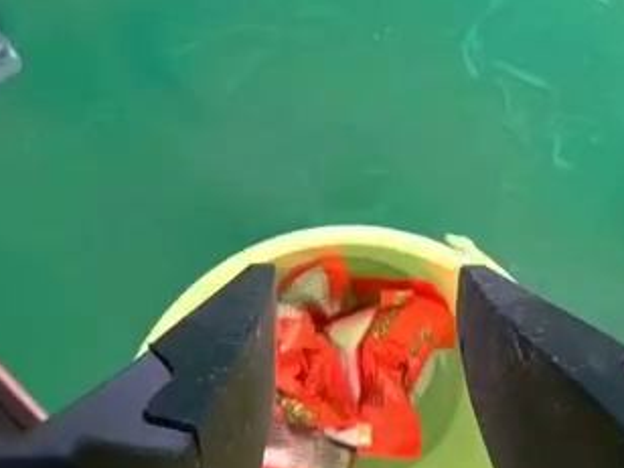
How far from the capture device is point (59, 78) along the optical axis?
321 millimetres

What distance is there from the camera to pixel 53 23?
319mm

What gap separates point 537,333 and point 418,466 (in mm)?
254

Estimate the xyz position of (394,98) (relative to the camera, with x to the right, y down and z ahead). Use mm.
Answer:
(39, -65, 312)

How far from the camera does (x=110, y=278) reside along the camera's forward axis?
327 mm

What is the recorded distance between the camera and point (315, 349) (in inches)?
10.62

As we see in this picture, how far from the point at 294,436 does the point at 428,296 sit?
3.22 inches

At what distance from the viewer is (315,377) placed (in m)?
0.267

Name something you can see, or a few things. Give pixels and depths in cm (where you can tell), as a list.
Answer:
- green cup (207,286)
- orange-red sweets (341,367): 27.7 cm

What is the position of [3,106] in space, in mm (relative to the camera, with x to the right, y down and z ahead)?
(-152, -63, 323)

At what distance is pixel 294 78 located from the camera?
1.030ft

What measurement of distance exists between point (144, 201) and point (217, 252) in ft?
0.142

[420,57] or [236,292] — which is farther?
[420,57]

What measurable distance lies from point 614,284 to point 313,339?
0.150 meters

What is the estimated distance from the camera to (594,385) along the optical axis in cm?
6.8

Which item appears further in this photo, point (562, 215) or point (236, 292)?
point (562, 215)

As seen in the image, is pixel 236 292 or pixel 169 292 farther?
pixel 169 292

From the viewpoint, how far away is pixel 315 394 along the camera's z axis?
26.7cm
